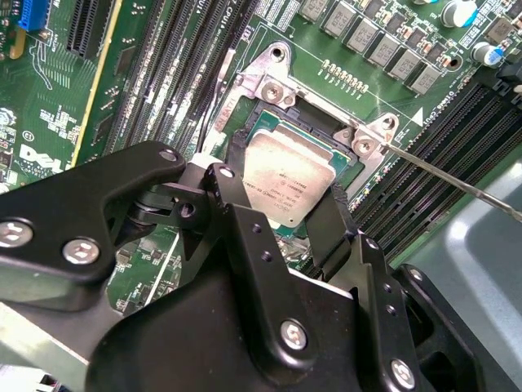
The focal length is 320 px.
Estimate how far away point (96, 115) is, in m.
0.12
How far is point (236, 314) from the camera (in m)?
0.07
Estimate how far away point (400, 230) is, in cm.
16.9
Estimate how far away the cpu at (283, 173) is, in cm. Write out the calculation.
True size ≈ 4.2 cm
Edges: (244, 151), (322, 195)
Apparent size = √((322 - 244)² + (195 - 151)²) = 90 px
Depth = focal length · true size / apparent size = 320 · 4.2 / 90 = 14.9 cm
